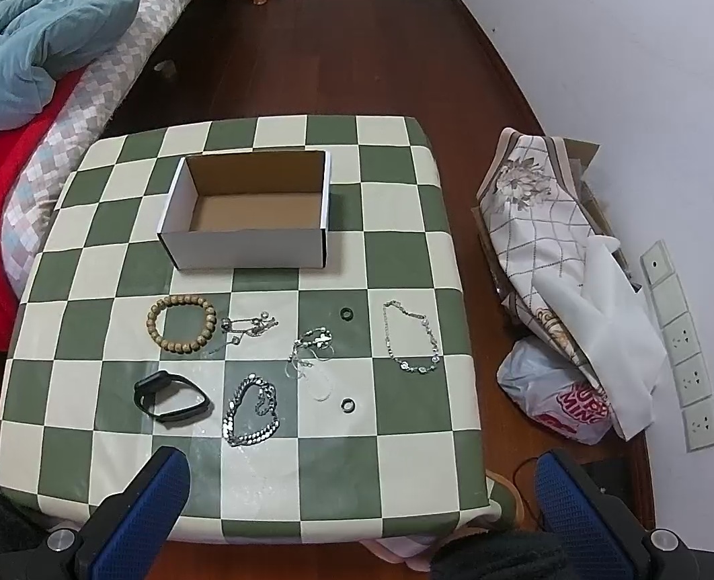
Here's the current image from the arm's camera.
How far apart, point to point, are the surface at (516, 382) and the surface at (690, 406) in centimeters? Return JSON. -> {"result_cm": 39.1}
Pick the farther one: the surface at (257, 354) or the surface at (501, 155). Return JSON. -> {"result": "surface at (501, 155)"}
How far back from the lens is the surface at (516, 382) in centimeters? Return JSON. -> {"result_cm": 81.4}
How far is the surface at (27, 160) from me, looking through this camera in centimeters? Return JSON. -> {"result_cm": 52.5}
Depth-wise, which is further back, the surface at (247, 495) or the surface at (690, 406)? Return JSON. -> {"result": "surface at (690, 406)"}
How far away does the surface at (706, 369) sit from the point where this was shot in centimeters? Return JSON. -> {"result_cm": 57.5}
